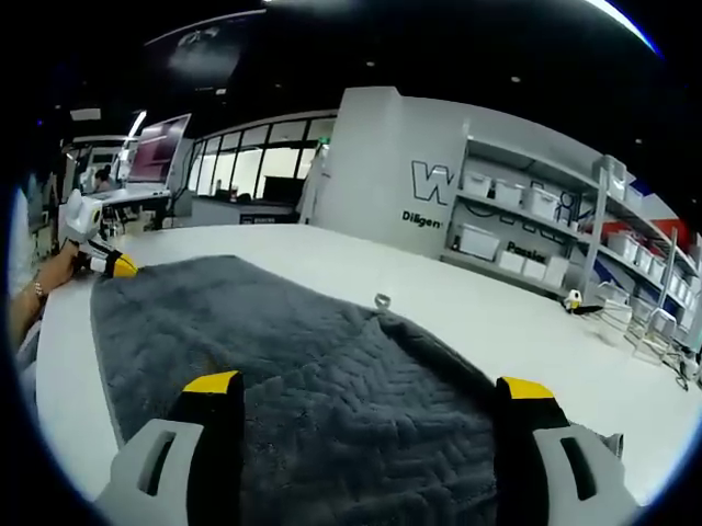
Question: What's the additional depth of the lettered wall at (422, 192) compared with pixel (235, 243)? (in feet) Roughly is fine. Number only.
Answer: 7

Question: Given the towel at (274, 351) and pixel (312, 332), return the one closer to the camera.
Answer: towel at (274, 351)

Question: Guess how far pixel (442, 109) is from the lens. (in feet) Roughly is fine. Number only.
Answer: 7

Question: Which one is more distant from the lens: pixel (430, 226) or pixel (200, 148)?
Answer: pixel (200, 148)

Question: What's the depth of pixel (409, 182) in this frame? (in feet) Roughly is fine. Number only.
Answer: 9

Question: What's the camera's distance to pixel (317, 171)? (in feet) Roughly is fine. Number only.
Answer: 9

